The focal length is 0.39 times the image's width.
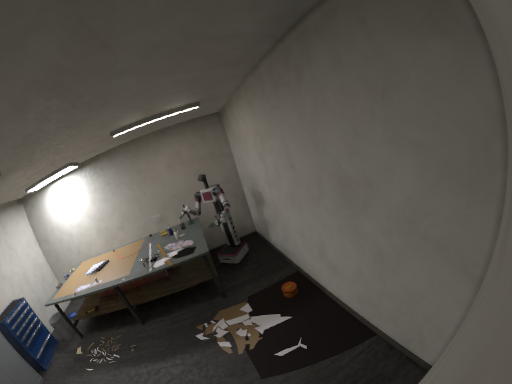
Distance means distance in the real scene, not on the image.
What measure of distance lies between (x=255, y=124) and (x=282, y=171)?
66.0cm

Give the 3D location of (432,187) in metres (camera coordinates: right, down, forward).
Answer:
(0.793, -0.020, 0.664)

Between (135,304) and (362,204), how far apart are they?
2953 mm

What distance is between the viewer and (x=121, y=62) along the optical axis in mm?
824

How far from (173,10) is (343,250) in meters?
1.917

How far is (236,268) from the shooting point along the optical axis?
3.042 meters

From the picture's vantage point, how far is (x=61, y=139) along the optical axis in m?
1.320

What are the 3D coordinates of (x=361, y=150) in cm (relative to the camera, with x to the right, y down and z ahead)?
(59.6, -23.5, 101.9)

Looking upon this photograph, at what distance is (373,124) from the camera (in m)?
0.874

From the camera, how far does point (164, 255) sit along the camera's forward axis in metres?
2.268

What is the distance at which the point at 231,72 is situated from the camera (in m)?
1.697

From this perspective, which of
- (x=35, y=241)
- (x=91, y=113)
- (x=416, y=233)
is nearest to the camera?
(x=416, y=233)

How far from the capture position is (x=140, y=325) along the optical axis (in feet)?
6.740

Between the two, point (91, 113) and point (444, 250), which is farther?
point (91, 113)

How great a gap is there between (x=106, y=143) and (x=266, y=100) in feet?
7.975

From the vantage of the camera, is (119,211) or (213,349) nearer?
(213,349)

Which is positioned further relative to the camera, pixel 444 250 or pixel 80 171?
pixel 80 171

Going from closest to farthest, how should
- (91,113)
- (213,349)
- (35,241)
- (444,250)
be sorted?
(444,250), (91,113), (213,349), (35,241)

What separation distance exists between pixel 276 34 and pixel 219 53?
0.436 m

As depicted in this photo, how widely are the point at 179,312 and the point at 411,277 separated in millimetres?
2653

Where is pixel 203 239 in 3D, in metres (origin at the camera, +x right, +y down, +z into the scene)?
(-0.672, 0.608, 2.480)

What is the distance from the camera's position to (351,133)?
104.2 centimetres

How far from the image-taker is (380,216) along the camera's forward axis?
3.390 ft
